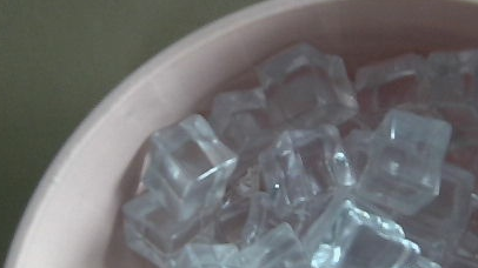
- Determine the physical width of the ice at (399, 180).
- approximately 2.2 centimetres
